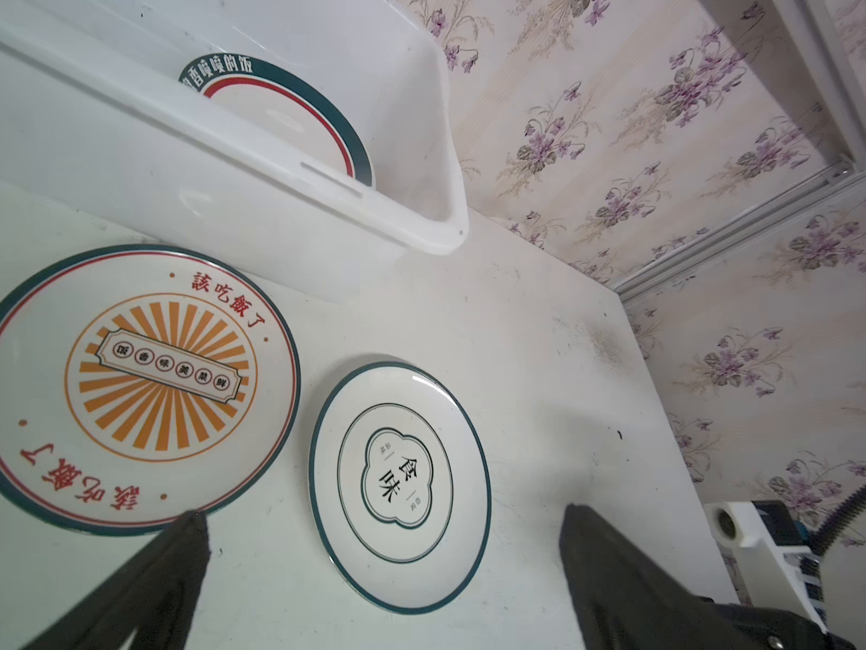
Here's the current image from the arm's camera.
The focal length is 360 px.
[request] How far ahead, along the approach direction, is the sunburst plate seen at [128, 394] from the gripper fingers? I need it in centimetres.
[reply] 12.4 centimetres along the approach axis.
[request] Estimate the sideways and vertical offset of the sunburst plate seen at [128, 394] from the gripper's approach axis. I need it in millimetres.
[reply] You'd move 159 millimetres left and 52 millimetres down.
